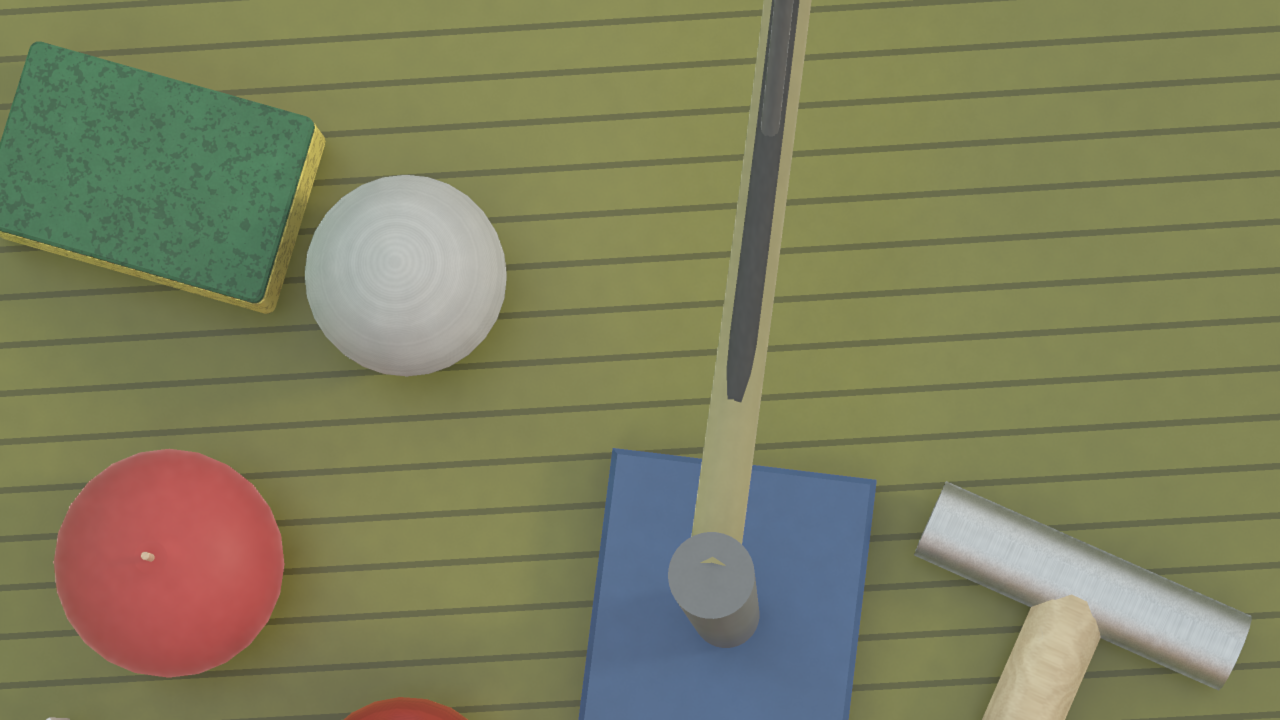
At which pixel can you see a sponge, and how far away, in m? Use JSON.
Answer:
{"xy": [155, 176], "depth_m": 1.169}

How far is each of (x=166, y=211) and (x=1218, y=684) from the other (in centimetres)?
38.2

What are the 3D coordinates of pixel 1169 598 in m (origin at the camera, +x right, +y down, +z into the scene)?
(0.174, 0.078, 1.150)

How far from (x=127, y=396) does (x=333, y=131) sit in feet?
0.377

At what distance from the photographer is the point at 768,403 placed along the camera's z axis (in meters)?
1.187

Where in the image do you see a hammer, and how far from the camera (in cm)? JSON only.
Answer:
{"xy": [1074, 605], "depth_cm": 115.0}

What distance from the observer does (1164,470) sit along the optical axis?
1.179 meters

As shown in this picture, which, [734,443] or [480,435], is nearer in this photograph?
[734,443]

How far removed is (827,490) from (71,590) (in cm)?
25.1

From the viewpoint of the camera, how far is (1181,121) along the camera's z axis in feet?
3.911

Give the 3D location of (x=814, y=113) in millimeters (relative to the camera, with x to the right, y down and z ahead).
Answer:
(60, -84, 1197)

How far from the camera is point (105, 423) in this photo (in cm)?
119.5

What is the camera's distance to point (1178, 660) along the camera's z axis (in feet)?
3.776

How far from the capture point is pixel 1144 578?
115.4 centimetres

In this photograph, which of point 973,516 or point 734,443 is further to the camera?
point 973,516

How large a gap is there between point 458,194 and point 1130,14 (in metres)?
0.240

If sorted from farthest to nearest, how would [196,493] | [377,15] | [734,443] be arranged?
1. [377,15]
2. [196,493]
3. [734,443]

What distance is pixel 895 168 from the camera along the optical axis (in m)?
1.194

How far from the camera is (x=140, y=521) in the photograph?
112.3 centimetres
